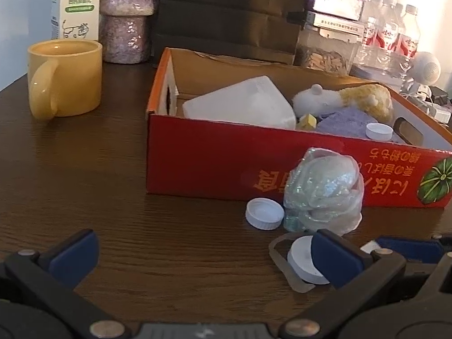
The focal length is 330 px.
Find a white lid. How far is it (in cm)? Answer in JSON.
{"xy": [263, 213], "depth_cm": 25.0}
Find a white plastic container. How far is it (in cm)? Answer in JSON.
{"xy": [256, 102], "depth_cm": 28.1}
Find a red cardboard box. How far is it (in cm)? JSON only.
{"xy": [206, 159], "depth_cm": 25.0}
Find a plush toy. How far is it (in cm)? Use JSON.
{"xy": [372, 98], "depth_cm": 36.0}
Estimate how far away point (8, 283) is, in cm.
7.7
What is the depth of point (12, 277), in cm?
7.5
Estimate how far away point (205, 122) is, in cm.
23.4
